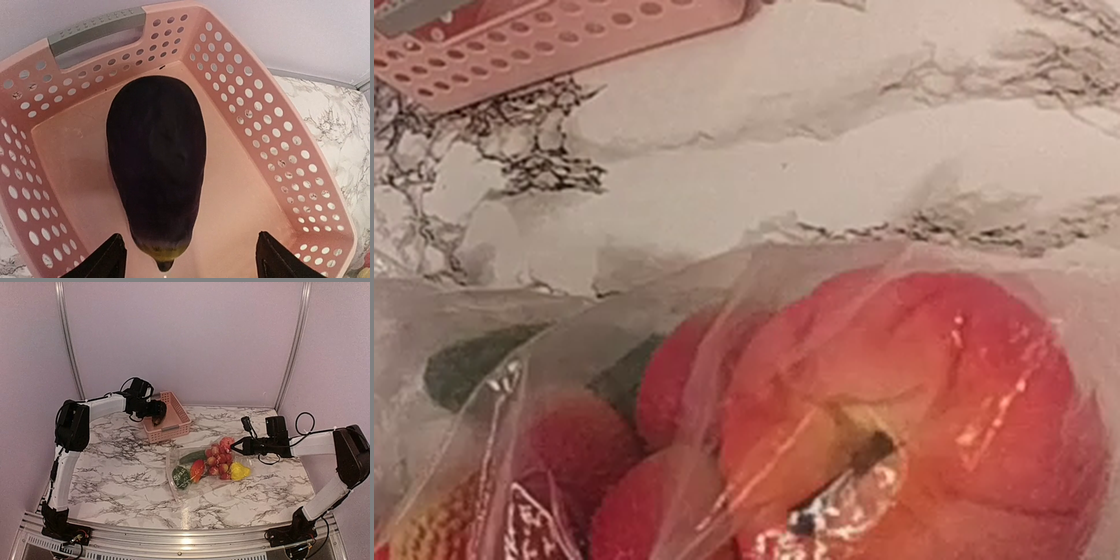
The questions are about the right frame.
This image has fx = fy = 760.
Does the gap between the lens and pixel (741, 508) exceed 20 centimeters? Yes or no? no
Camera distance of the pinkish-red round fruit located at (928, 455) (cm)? 12.6 centimeters
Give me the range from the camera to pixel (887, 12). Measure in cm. 25.8 centimeters
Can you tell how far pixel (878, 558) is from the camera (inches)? 4.8 inches
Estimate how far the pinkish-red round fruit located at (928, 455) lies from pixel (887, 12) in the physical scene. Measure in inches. 7.2 inches
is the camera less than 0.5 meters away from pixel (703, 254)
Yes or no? yes
